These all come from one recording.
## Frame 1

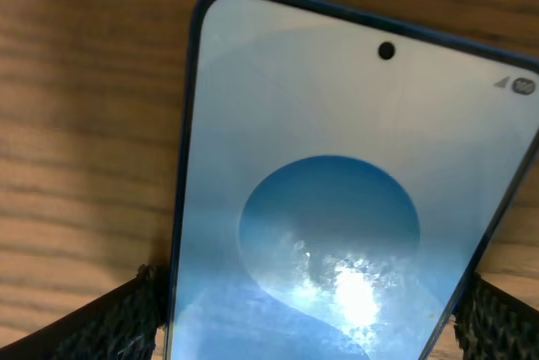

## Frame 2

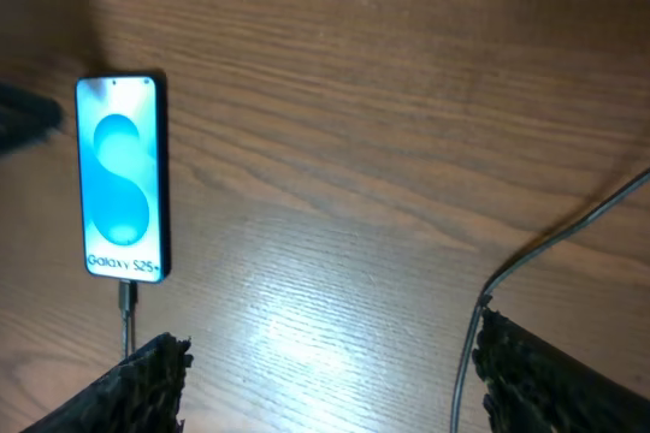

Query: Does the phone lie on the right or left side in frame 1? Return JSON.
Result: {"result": "right"}
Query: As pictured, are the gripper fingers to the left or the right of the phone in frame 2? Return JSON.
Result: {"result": "right"}
